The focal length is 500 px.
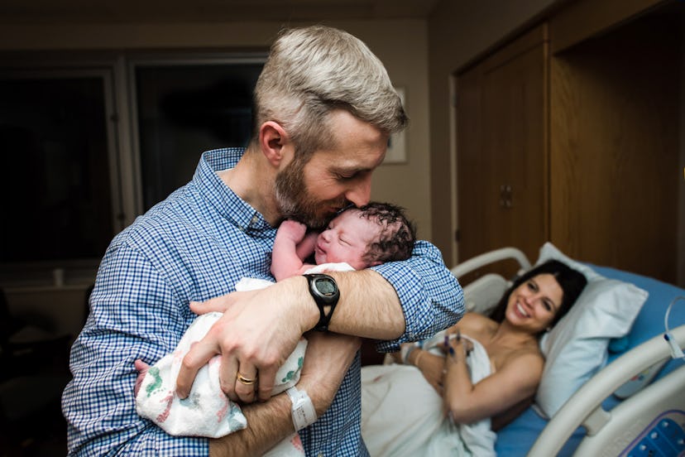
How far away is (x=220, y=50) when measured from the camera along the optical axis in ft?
13.4

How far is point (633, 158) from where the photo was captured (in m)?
2.30

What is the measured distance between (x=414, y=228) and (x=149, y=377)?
64 centimetres

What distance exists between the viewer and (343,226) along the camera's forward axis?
109 centimetres

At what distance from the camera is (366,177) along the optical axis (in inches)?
40.9

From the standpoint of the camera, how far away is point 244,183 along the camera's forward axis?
1021 millimetres

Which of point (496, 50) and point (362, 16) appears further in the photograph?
point (362, 16)

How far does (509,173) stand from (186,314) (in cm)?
228

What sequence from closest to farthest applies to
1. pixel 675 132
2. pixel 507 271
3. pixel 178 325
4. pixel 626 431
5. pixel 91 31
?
pixel 178 325 < pixel 626 431 < pixel 675 132 < pixel 507 271 < pixel 91 31

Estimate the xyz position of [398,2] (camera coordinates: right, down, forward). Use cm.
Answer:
(41, -164, 366)

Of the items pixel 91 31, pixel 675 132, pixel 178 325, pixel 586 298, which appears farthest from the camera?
pixel 91 31

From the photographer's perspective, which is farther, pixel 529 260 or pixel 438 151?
pixel 438 151

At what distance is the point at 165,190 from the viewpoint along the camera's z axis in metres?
4.28

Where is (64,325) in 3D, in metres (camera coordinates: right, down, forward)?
(-2.27, 0.79, 4.11)

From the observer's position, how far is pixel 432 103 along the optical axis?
4051 millimetres

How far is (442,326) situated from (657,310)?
1.11m

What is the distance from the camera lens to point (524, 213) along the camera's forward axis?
2596mm

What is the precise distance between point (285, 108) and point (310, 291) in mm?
381

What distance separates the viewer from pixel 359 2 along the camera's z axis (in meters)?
3.63

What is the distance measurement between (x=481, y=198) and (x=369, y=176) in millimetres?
2298

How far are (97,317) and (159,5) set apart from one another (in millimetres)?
3455

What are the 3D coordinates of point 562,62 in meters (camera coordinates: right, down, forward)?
(0.97, -0.73, 2.22)
